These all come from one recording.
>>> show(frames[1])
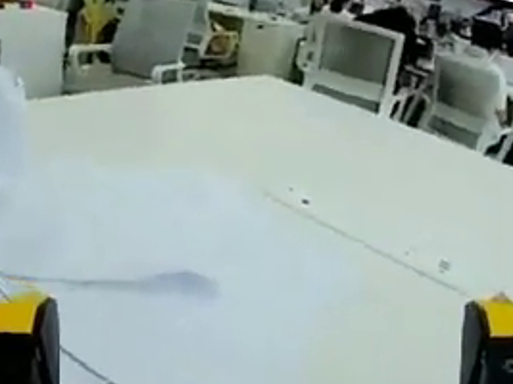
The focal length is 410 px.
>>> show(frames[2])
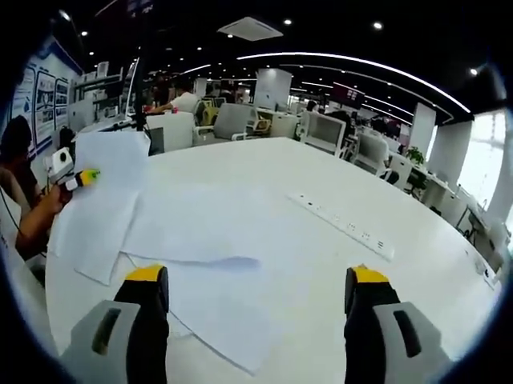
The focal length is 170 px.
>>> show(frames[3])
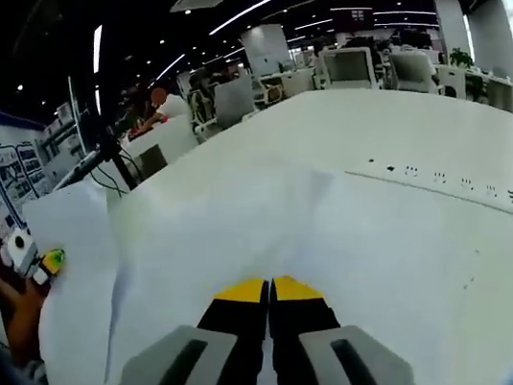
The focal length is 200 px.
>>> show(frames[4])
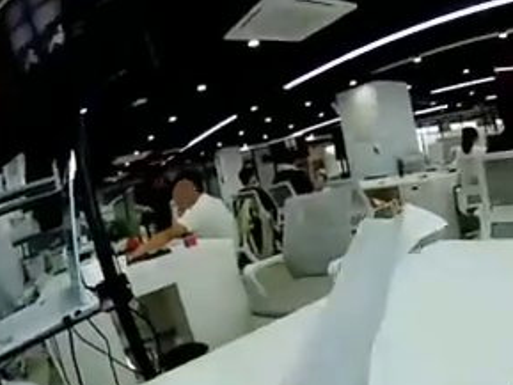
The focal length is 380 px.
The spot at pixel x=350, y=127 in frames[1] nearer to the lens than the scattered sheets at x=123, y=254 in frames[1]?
no
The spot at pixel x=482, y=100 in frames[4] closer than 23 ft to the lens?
yes
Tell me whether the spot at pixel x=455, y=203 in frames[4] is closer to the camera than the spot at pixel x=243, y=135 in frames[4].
yes
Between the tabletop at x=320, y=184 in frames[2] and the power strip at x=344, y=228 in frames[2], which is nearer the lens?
the power strip
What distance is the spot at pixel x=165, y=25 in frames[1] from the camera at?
Depth: 6.7 ft.
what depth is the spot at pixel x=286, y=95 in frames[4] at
Roughly 18.7 ft from the viewpoint.
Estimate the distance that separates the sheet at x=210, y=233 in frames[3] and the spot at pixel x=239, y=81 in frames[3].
About 6.3 ft apart.
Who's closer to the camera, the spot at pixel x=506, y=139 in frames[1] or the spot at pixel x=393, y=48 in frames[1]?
Should be the spot at pixel x=393, y=48 in frames[1].
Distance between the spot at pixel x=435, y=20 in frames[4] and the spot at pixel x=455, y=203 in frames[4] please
It comes to 7.3 ft.
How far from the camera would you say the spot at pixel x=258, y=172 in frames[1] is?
The depth is 1.9 ft.
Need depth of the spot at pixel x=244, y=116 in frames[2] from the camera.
That's 6.3 ft.
